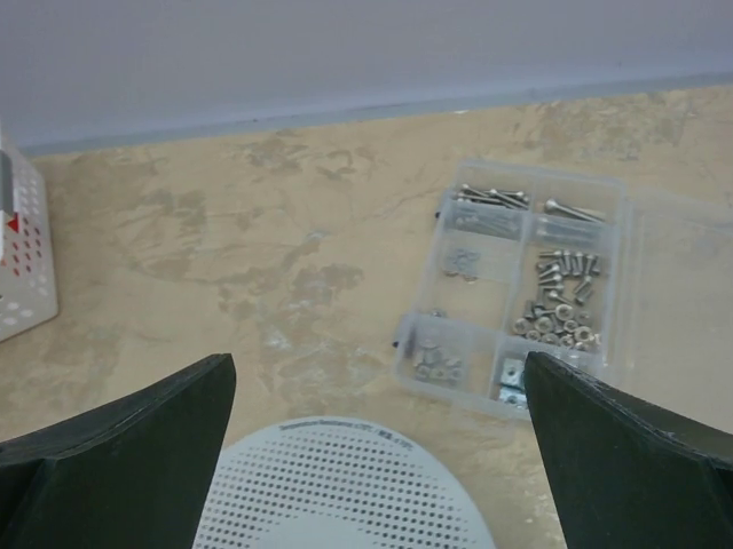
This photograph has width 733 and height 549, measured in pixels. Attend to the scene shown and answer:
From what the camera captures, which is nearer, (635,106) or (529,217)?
(529,217)

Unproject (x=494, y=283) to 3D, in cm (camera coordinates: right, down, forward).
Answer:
(10.1, 0.7, 38.9)

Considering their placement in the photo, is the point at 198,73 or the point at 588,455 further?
the point at 198,73

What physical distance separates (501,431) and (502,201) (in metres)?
0.193

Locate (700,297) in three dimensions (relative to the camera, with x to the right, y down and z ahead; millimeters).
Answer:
(248, 17, 358)

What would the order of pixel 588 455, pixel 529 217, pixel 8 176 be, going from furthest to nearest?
pixel 8 176
pixel 529 217
pixel 588 455

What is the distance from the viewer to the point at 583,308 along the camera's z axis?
366mm

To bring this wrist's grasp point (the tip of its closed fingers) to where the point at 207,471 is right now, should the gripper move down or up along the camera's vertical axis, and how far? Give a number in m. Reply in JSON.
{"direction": "down", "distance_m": 0.021}

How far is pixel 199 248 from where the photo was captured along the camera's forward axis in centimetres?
46.5

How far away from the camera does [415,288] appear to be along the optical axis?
1.324ft

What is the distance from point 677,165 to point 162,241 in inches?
18.56

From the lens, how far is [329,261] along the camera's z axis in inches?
17.05

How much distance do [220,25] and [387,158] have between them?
0.652 ft

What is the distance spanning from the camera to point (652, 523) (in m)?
0.074

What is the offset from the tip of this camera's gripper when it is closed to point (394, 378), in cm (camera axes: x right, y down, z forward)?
(1.8, 4.9, 22.0)

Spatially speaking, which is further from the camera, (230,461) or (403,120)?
(403,120)

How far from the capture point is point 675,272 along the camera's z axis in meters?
0.371

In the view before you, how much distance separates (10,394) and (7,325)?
5.8 cm

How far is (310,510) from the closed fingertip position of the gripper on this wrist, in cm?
16.4

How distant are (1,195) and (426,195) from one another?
14.22 inches

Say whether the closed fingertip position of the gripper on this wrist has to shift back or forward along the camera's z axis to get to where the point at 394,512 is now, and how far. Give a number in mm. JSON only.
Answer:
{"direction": "forward", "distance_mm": 115}

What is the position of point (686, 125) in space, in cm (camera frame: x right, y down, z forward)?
(29.2, -13.6, 44.0)

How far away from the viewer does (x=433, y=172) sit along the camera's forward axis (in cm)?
46.4

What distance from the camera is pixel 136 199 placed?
20.17 inches

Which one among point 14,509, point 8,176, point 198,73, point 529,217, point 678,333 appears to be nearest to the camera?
point 14,509

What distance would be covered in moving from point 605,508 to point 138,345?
40.9 cm

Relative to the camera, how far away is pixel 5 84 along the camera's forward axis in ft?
1.764
